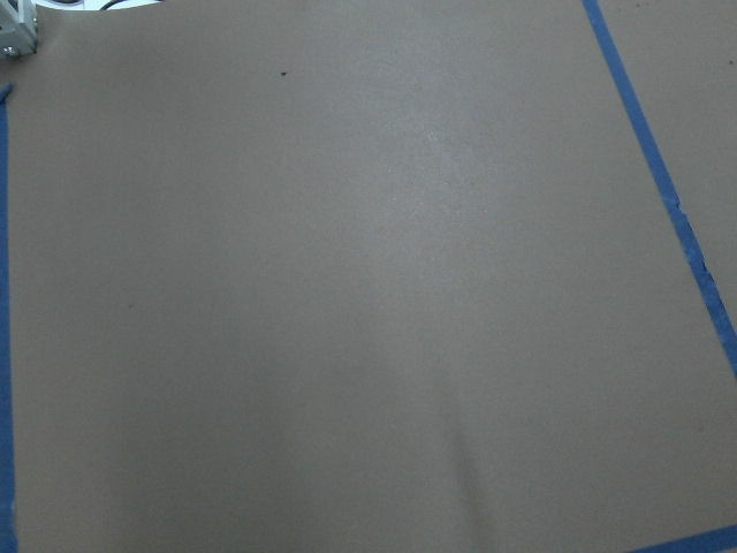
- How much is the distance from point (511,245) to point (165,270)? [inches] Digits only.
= 8.1
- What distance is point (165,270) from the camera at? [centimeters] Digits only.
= 31.4
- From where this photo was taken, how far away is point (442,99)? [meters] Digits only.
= 0.347
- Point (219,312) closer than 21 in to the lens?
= Yes
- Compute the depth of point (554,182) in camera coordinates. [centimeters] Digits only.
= 32.8
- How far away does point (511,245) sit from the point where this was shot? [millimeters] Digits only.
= 316
